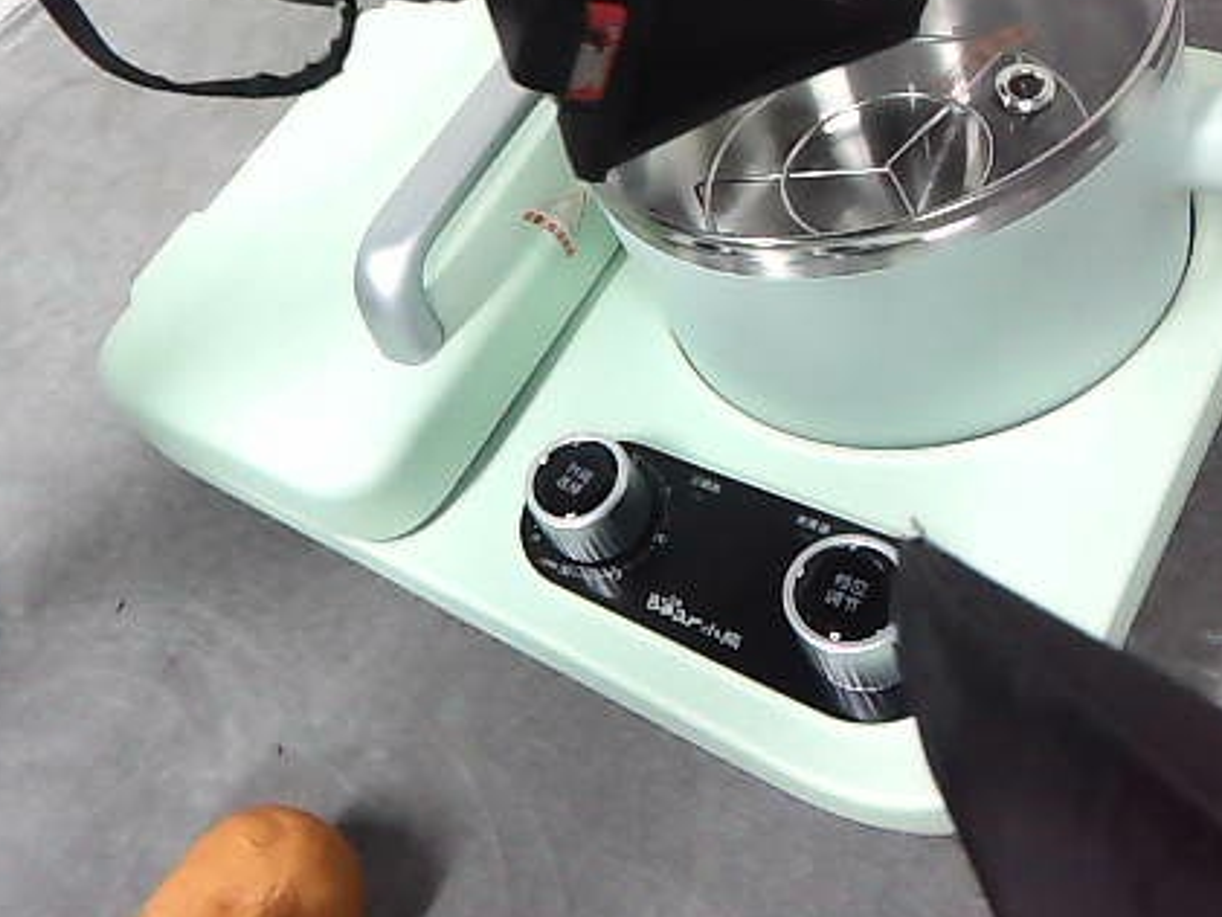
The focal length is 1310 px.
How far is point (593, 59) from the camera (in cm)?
29.0
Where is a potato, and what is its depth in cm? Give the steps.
Position in the image: (265, 895)
Opposite edges: (158, 890), (364, 890)
Apparent size = 364 - 158 = 206 px
Physical size ≈ 6.0 cm
Distance = focal length × physical size / apparent size = 1310 × 6.0 / 206 = 38.2 cm
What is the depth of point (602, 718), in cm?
41.0
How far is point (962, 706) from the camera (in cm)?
10.7
